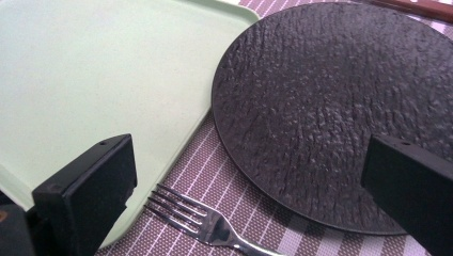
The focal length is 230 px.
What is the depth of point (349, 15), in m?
0.222
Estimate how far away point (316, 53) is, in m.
0.215
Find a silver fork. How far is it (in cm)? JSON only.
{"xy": [206, 226], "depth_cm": 16.4}
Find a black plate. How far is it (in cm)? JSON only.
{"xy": [333, 76], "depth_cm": 20.3}
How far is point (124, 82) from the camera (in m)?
0.237
